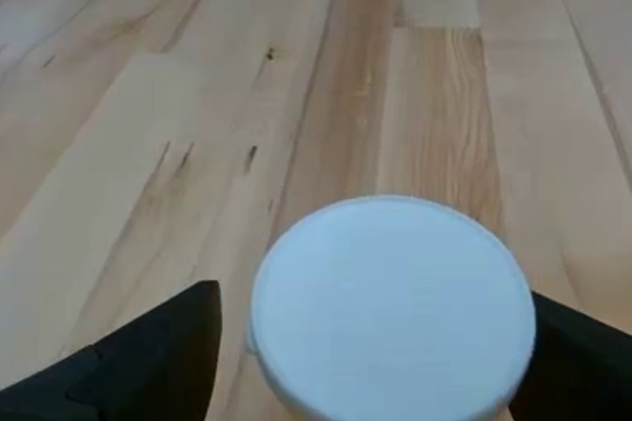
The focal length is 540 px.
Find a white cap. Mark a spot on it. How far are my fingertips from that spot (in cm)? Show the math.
Where the fingertips would meet: at (357, 306), depth ≈ 11.0 cm
White cap: at (393, 310), depth ≈ 8.1 cm
Ahead = object depth - fingertip depth = 8.1 - 11.0 = -2.9 cm
Right of the fingertips ≈ 0.3 cm
Down from the fingertips ≈ -0.4 cm
Straight-line distance = √(ahead² + right² + down²) = √((-2.9)² + 0.3² + (-0.4)²) = 2.9 cm
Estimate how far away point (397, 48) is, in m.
0.261
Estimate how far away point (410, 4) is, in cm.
29.2
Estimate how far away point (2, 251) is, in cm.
18.8
